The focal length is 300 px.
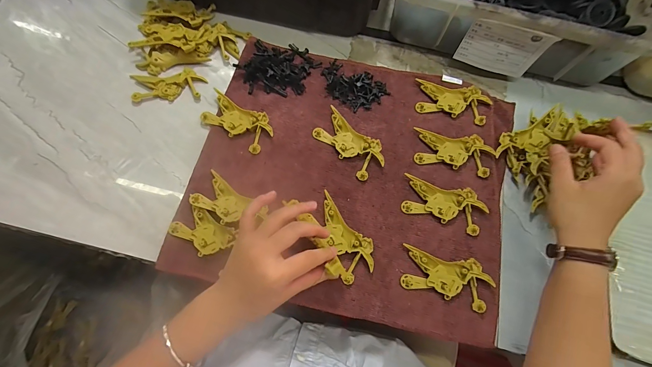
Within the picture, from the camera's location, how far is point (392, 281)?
0.346m

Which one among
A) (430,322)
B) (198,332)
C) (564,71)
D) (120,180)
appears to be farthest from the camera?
(564,71)

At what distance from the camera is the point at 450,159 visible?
387 mm

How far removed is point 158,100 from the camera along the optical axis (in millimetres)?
412

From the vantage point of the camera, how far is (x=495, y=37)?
39.2cm

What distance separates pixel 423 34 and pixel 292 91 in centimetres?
21.0

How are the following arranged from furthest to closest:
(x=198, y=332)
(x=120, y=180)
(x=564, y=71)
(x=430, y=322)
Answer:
(x=564, y=71) > (x=120, y=180) > (x=430, y=322) > (x=198, y=332)

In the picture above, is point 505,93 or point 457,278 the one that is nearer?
point 457,278

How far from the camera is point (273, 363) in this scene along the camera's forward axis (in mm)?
296

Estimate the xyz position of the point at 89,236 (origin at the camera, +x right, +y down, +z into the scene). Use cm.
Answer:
(-28.4, 6.3, 35.5)

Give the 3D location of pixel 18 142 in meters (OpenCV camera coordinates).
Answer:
(-0.402, -0.053, 0.386)

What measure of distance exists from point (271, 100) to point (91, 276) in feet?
2.194

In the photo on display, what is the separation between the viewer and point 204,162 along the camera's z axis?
382 millimetres

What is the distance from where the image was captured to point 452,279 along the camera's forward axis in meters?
0.339

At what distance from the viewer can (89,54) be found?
1.412ft

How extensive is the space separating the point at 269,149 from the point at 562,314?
14.31 inches

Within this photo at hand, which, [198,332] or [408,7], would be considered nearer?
[198,332]

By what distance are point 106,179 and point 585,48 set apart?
0.634 meters

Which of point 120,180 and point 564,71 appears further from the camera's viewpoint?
point 564,71

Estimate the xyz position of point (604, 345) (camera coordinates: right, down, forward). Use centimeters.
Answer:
(24.7, 14.4, 26.2)

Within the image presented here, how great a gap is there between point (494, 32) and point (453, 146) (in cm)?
15.9

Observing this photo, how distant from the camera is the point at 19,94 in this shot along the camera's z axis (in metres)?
0.406

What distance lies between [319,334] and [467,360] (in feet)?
1.415
